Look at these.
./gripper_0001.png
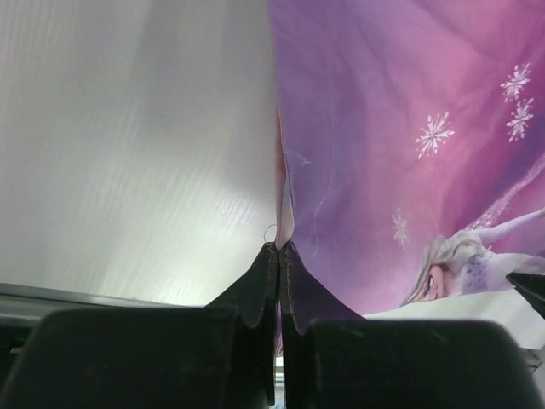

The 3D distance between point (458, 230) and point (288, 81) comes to 272 mm.
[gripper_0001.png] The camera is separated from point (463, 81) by 277 mm.
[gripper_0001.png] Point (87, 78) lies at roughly 189 mm from the camera.
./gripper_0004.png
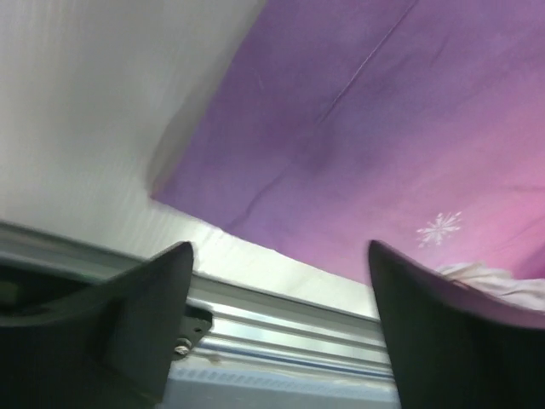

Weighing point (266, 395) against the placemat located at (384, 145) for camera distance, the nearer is the placemat located at (384, 145).
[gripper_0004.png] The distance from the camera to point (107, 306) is 78 mm.
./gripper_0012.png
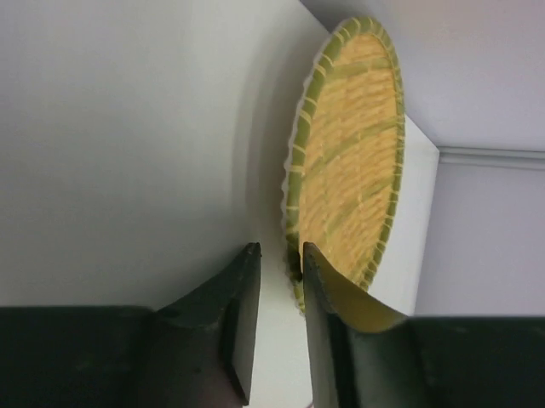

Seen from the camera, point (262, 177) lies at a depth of 143 mm.
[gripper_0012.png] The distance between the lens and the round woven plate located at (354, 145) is 202 mm.
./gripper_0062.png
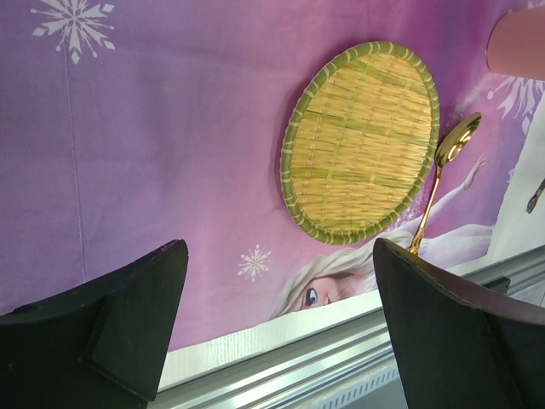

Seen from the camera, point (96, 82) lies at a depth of 190 mm.
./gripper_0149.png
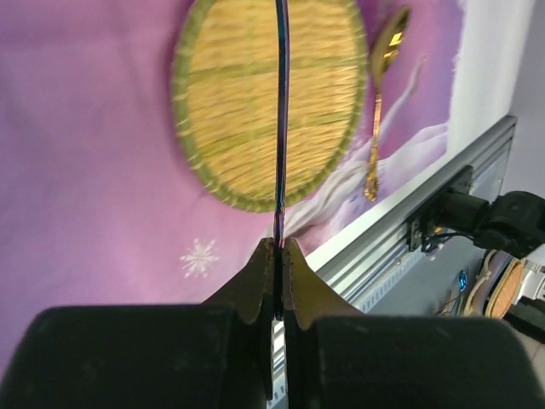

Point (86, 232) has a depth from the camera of 194 mm.
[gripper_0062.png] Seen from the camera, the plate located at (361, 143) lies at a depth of 303 mm.
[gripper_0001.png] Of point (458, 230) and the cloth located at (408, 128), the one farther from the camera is point (458, 230).
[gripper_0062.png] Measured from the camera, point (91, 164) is 203 mm away.
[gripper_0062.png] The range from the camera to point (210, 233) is 262 mm.
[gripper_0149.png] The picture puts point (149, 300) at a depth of 242 mm.
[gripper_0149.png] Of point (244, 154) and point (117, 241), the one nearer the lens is point (117, 241).
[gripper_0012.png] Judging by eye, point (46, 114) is 71 mm from the camera.
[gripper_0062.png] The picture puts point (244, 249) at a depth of 285 mm.
